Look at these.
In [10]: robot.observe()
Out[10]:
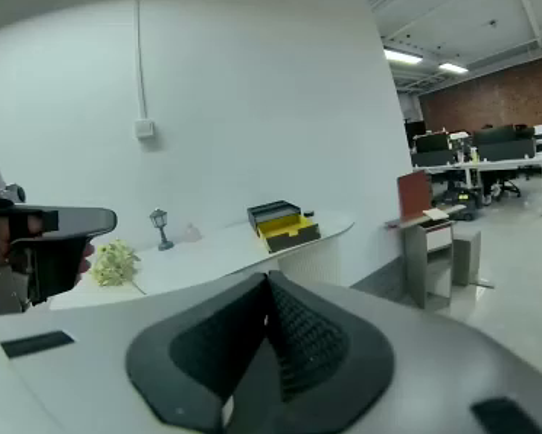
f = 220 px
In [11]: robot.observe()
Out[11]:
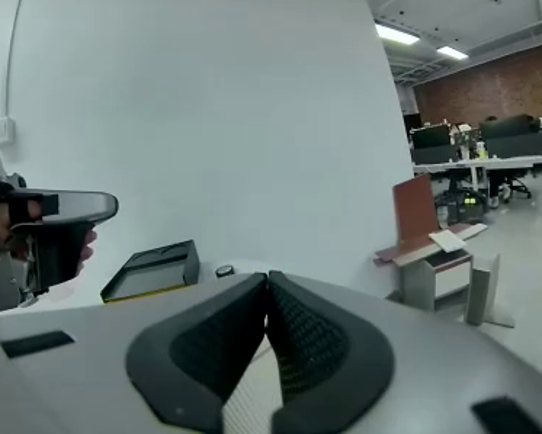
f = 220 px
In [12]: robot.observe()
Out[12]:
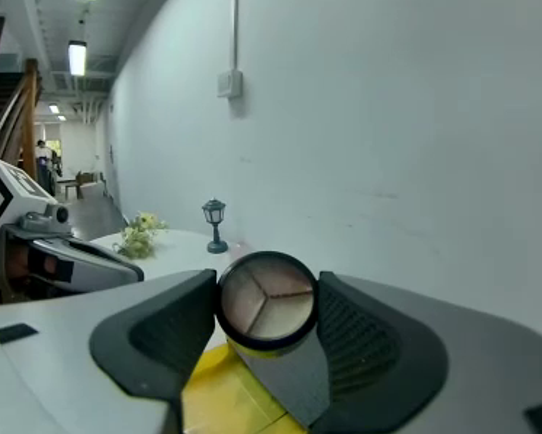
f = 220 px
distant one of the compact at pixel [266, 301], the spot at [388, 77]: The spot at [388, 77]
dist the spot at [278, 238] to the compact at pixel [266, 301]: 1.9 ft
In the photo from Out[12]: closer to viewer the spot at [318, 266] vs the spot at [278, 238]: The spot at [318, 266]
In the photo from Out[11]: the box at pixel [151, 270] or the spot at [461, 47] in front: The box at pixel [151, 270]
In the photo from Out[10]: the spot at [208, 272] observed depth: 2.2 ft
